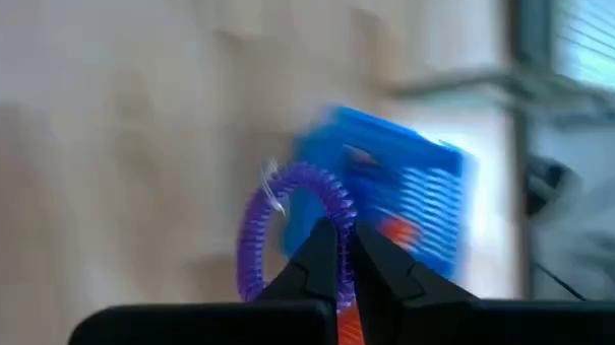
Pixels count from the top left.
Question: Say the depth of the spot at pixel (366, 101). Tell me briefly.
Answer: Close to 28.9 centimeters.

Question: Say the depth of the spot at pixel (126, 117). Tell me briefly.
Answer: Close to 18.8 centimeters.

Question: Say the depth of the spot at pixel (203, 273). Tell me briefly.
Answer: Close to 21.2 centimeters.

